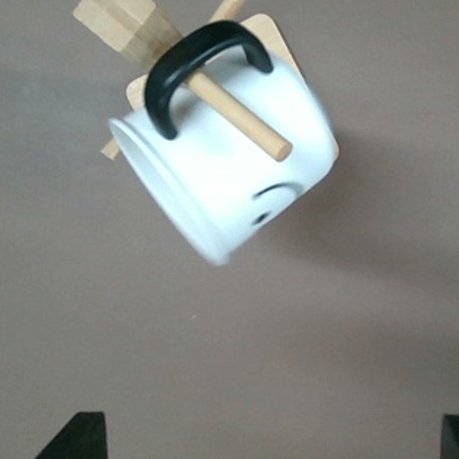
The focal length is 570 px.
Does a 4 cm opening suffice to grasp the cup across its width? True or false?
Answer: false
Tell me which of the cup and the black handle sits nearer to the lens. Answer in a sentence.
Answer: In the depth comparison of the cup and the black handle, the closer one is the black handle.
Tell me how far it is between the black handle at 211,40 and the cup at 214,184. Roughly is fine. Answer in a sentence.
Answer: The black handle at 211,40 and the cup at 214,184 sit about 7 cm from each other.
